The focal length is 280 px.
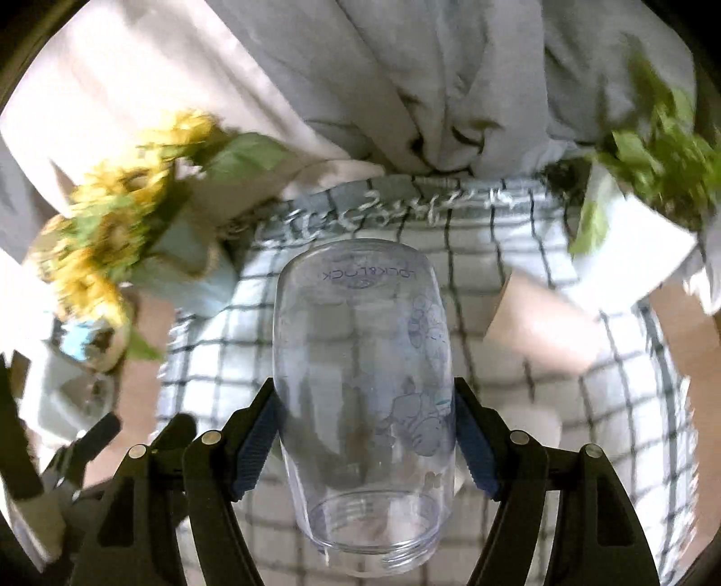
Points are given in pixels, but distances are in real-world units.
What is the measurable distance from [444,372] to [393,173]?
33.4 cm

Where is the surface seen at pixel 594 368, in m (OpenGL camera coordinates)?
(0.236, -0.061, -0.206)

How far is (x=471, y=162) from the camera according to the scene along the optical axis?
1.015ft

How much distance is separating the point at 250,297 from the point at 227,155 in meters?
0.191

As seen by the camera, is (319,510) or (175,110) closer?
(319,510)

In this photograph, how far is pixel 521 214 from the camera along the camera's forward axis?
31.3cm

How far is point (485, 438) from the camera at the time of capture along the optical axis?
0.236 feet

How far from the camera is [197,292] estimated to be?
30.8 centimetres

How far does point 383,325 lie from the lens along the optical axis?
8.7 centimetres

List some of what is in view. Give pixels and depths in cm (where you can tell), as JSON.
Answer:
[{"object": "checked cloth", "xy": [495, 279], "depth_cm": 28.5}, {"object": "tan paper cup", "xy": [541, 333], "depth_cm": 19.4}, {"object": "clear plastic cup", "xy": [365, 396]}, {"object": "white planter", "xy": [631, 253]}]

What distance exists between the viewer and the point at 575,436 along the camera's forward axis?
18.3cm

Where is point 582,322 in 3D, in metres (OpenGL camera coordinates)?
(0.186, -0.011, -0.181)

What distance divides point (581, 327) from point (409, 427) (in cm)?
19.8

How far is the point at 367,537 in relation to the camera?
70 millimetres

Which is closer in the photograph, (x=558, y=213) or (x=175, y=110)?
(x=175, y=110)

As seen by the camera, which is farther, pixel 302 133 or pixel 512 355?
pixel 302 133

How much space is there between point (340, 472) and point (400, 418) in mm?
27

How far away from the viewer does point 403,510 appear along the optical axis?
0.074m
